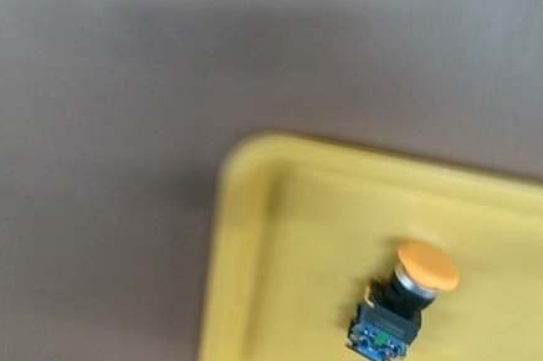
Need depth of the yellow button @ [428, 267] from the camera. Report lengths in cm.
29.0
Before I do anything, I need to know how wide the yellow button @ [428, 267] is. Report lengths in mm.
37
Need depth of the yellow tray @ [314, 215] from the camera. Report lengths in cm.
31.6
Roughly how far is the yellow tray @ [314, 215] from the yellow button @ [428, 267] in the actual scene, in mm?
76
